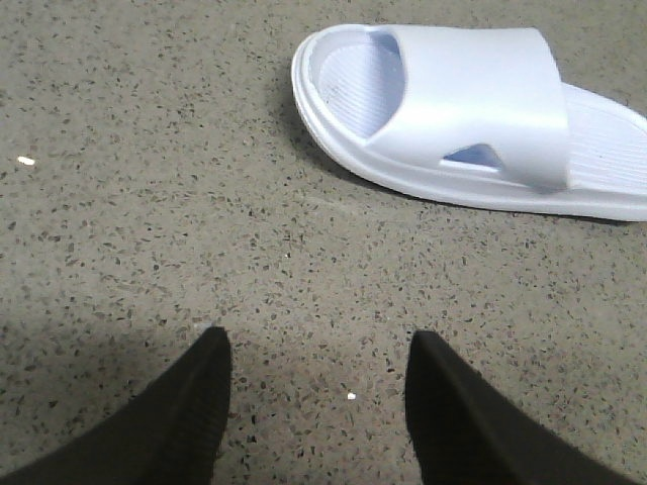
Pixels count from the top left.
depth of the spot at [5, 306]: 170mm
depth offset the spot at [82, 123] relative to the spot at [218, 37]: -50mm
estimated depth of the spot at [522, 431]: 75mm
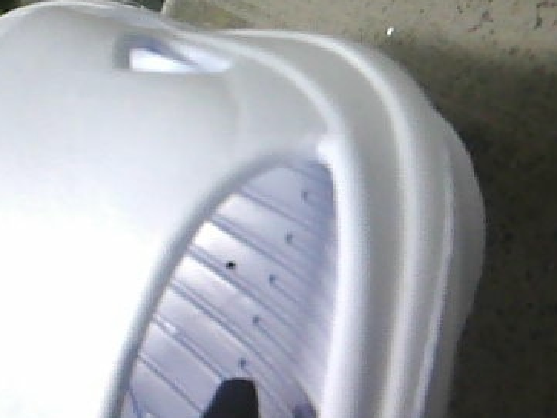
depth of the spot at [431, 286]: 80mm
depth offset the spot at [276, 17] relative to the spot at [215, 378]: 312mm
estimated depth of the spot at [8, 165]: 144mm
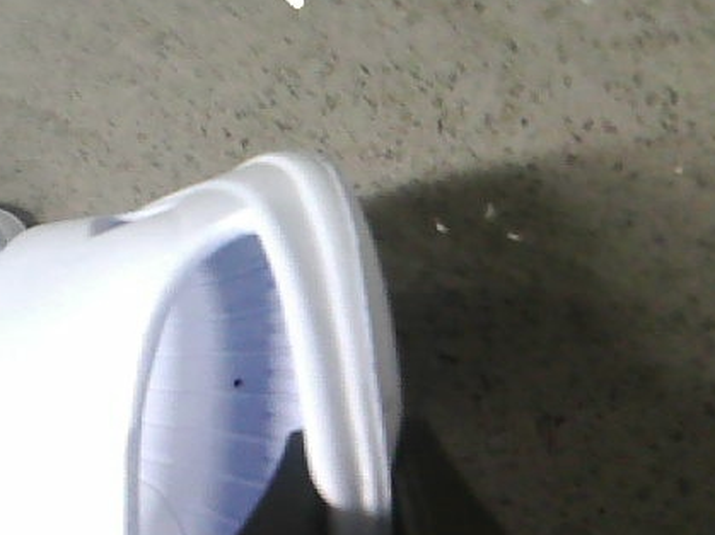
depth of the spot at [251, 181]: 127mm
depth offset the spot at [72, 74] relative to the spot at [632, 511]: 212mm
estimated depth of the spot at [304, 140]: 279mm
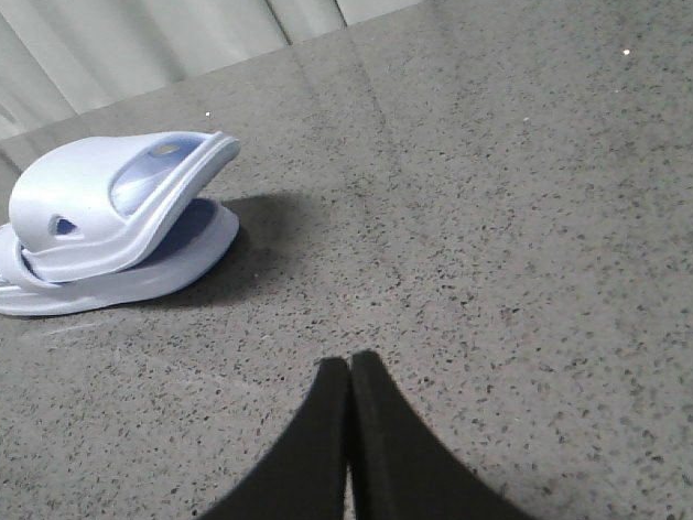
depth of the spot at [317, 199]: 352mm
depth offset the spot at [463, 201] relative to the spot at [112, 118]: -422mm
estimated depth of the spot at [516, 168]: 291mm
